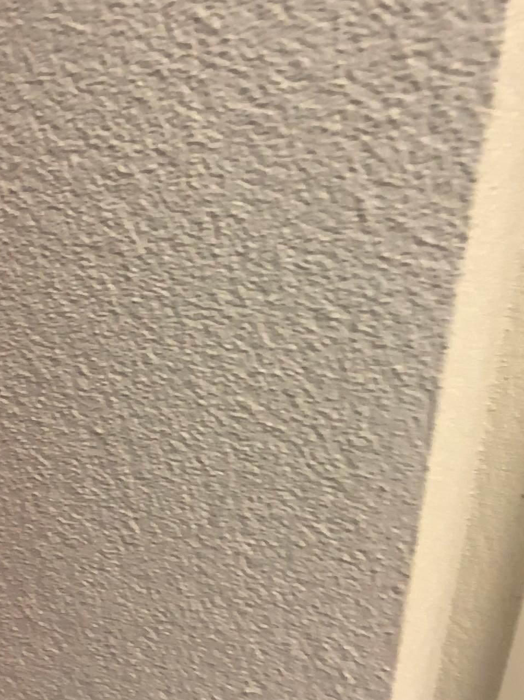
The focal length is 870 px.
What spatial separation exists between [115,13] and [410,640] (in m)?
0.33

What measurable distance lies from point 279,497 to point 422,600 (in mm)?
91

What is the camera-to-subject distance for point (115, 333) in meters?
0.43

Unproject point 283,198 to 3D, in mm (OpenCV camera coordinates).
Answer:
(9, -63, 362)

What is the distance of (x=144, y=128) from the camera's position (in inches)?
14.8

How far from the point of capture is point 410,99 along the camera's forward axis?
1.06 feet

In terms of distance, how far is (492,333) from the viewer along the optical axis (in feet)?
1.57

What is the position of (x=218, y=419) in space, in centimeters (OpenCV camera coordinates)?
(-2, 3, 42)

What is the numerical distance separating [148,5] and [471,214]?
15 centimetres

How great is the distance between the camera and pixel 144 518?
47 centimetres

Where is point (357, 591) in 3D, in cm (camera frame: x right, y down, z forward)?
(5, 12, 43)

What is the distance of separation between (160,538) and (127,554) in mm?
29

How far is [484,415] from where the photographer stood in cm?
73

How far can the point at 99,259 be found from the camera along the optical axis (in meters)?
0.41

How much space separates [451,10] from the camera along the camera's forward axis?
307 mm

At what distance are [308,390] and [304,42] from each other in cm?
15

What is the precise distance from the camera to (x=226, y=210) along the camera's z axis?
0.38 metres

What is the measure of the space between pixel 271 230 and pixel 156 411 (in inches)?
4.7
